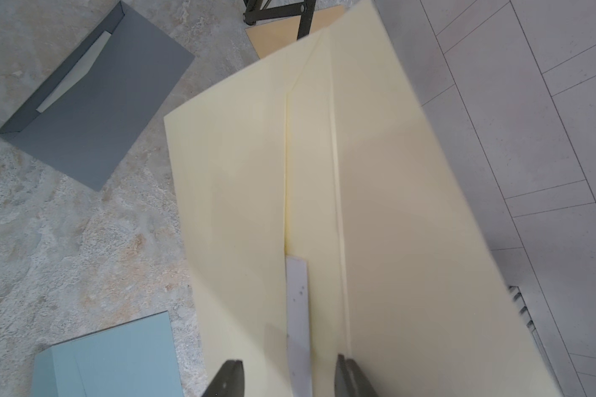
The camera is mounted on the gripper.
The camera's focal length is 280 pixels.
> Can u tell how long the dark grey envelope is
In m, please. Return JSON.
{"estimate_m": 0.212}
